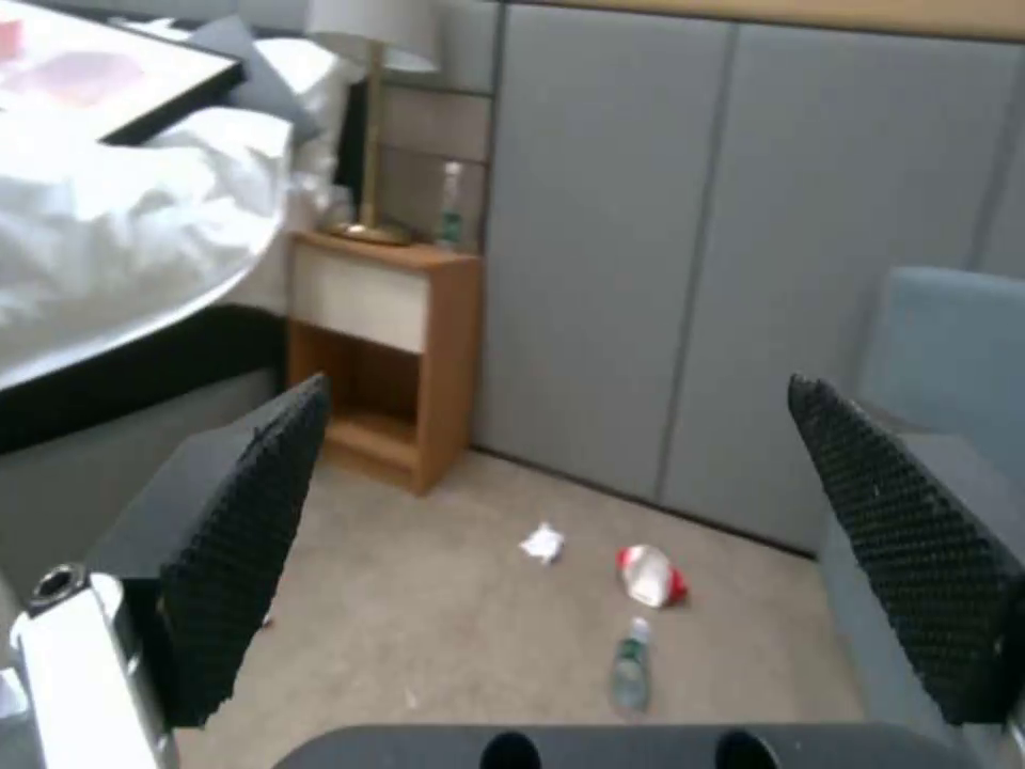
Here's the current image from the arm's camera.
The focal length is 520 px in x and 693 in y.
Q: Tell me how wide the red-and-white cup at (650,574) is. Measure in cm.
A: 11.4
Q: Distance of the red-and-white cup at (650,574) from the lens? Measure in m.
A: 1.044
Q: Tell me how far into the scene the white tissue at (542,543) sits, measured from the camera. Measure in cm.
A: 115.3
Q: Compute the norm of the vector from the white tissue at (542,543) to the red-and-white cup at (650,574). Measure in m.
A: 0.238
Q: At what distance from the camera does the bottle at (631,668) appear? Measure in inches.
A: 31.9
